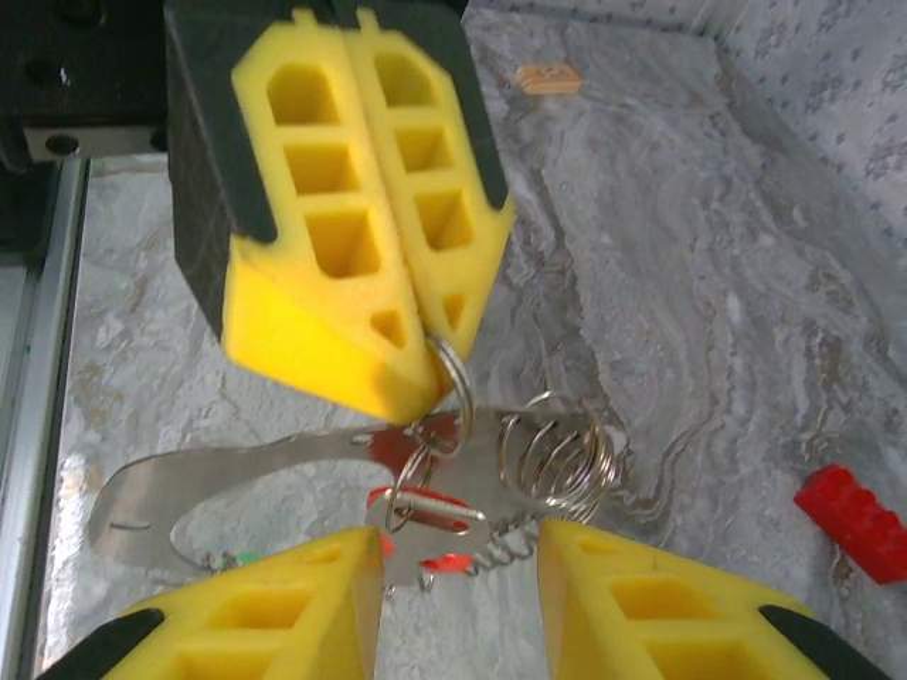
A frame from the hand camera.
Query: Find the distance between the red block and the camera. Round it.
Result: 0.33 m
Query: Please report the left/right offset of the red block from the gripper. Round it.
Result: Right by 0.23 m
